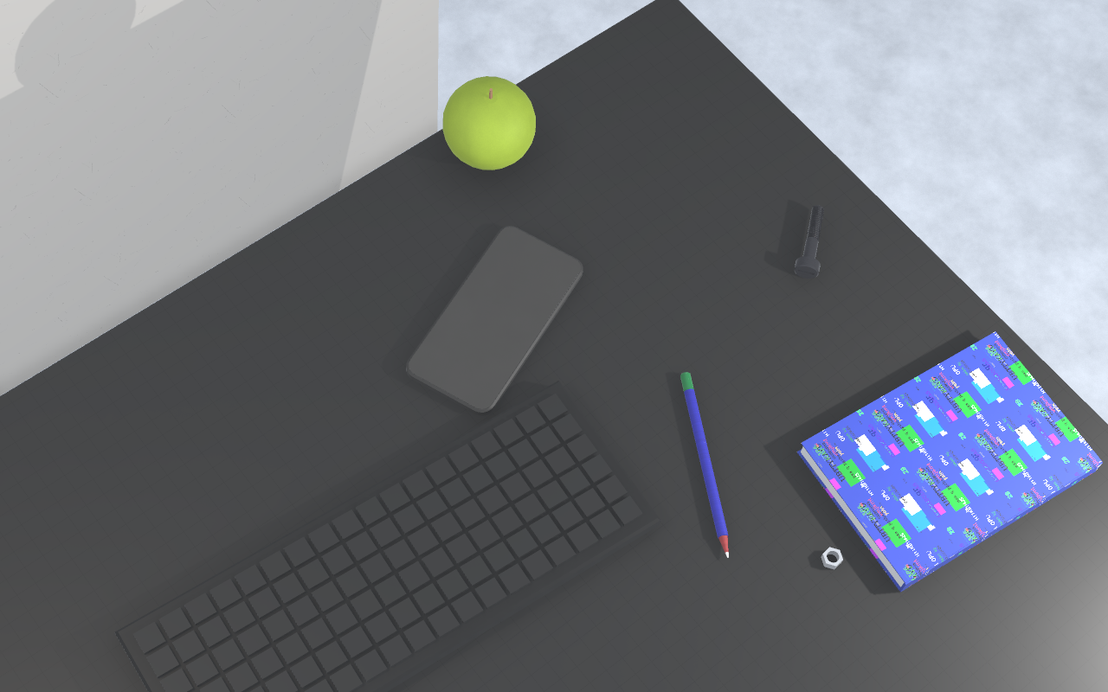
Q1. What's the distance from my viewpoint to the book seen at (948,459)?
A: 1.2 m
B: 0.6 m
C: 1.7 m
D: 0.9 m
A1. A

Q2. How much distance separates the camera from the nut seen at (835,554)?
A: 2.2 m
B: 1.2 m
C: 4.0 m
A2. B

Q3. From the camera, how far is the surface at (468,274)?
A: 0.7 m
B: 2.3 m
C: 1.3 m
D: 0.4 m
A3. C

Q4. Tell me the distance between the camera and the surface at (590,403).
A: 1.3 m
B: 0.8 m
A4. A

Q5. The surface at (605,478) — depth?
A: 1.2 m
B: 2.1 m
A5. A

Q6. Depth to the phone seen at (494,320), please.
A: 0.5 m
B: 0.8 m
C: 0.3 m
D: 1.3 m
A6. D

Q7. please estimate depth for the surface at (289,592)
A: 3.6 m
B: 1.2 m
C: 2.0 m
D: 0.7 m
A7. B

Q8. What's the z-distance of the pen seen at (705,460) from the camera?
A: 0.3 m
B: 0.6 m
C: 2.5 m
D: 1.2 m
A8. D

